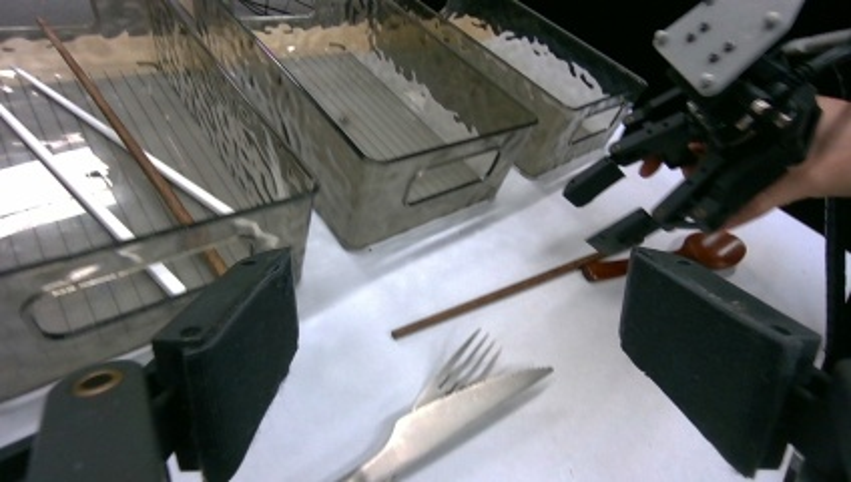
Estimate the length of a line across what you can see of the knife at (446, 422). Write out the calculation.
Real size: about 1.9 cm
Endpoints: (434, 402), (455, 437)
Size in the image = sqrt((455 - 434)^2 + (437 - 402)^2) = 41 px
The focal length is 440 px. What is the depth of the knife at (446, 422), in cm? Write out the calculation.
Distance = focal length * real size / size in the image = 440 * 1.9 / 41 = 20.4 cm
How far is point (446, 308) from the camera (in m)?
0.277
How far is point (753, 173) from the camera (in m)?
0.241
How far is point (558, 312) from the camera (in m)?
0.303
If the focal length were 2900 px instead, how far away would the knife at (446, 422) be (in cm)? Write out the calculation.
Distance = focal length * real size / size in the image = 2900 * 1.9 / 41 = 134.4 cm
